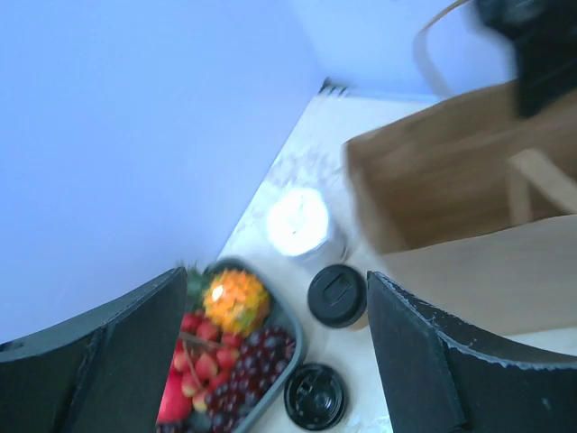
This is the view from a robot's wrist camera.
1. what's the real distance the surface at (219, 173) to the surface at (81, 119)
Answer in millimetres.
About 259 mm
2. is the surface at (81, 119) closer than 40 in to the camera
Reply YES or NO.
YES
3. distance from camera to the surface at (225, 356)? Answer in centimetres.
About 56.7 cm
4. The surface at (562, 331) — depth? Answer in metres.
About 0.427 m
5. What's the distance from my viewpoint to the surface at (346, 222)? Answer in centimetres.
About 63.7 cm
